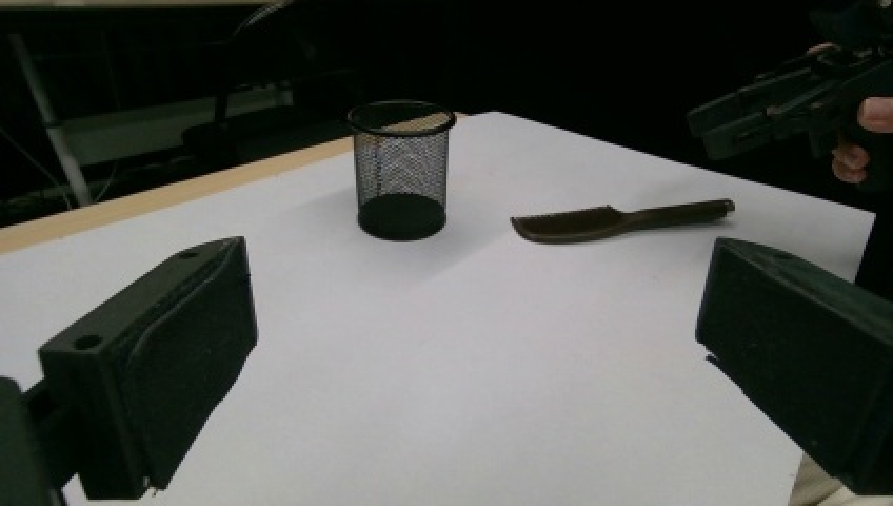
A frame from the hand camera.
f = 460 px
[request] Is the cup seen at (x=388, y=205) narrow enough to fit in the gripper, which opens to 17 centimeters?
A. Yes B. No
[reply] A. Yes
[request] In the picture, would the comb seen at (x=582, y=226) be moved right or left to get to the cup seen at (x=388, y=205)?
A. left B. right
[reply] A. left
